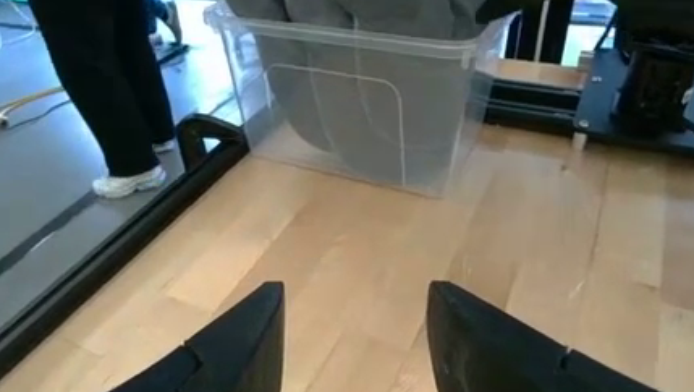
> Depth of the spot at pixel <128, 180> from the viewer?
1985 mm
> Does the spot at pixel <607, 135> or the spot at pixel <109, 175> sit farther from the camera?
the spot at pixel <109, 175>
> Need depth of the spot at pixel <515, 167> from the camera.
515 mm
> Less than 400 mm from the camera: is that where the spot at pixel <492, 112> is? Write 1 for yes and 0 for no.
0
